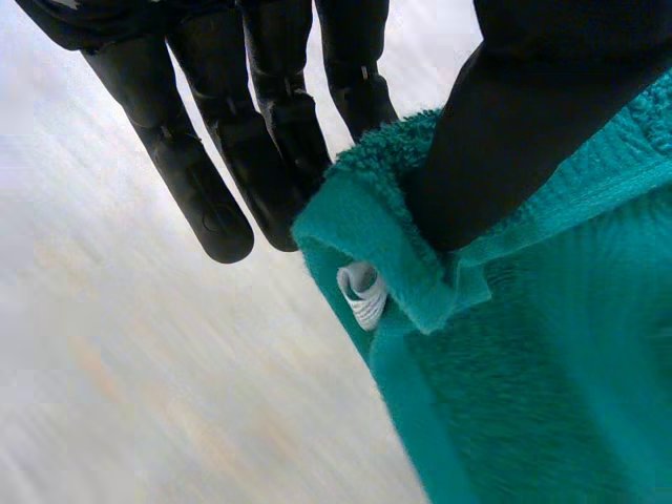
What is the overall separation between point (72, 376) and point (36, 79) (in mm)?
468

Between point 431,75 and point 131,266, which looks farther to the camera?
point 431,75

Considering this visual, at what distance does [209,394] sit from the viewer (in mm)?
463

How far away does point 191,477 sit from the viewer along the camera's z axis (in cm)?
43.1

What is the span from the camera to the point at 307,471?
43.7cm

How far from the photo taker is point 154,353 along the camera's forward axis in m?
0.478

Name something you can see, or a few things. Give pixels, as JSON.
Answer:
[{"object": "green towel", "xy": [546, 399]}]

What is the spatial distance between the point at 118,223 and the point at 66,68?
299 millimetres

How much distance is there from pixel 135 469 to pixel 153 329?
0.493ft

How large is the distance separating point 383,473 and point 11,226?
55.5 cm

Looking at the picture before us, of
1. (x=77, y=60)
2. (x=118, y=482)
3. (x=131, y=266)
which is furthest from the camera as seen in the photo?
(x=77, y=60)

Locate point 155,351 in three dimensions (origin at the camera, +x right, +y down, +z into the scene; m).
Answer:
(-0.211, 0.112, 0.479)

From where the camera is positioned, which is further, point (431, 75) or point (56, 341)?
point (431, 75)

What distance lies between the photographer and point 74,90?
623mm

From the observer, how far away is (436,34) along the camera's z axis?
0.703m

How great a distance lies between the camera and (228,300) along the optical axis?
506 mm

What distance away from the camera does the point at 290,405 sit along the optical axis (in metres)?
0.462

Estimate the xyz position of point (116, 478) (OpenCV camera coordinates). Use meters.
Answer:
(-0.231, 0.233, 0.428)
